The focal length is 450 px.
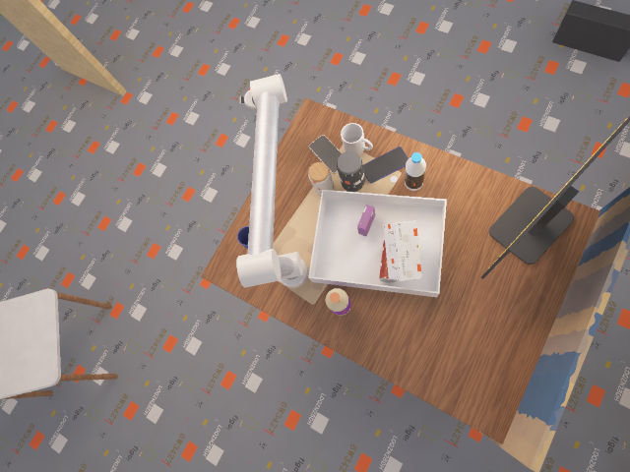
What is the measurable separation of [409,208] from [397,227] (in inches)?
9.14

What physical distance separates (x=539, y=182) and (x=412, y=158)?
4.192ft

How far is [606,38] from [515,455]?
2211 mm

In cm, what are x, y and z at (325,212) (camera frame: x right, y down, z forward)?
(3.6, -8.0, 153.3)

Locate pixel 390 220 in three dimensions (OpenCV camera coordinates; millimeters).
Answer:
(251, -51, 1486)

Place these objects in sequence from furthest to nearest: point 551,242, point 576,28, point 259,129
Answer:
point 576,28 → point 551,242 → point 259,129

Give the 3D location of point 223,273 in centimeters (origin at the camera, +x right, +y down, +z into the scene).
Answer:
(-31.4, 13.1, 153.5)

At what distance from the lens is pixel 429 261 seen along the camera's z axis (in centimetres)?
142.6

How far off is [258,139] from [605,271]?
930 millimetres

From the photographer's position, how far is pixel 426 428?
2047mm

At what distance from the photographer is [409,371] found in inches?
52.99

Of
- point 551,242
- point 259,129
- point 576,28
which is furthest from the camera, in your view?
point 576,28

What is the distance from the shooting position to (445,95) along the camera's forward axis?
2.509 m

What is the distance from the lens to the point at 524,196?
4.684 feet

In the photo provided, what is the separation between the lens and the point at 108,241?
260.7cm

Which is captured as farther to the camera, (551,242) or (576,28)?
(576,28)

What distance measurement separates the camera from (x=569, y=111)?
2.362m

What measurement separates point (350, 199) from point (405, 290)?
36.4 cm

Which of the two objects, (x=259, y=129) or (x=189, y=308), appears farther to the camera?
(x=189, y=308)

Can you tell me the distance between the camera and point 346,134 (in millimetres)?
1561

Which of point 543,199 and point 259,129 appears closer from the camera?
point 259,129

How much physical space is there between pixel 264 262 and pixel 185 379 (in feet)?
5.111

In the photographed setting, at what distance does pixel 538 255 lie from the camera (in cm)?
136.9
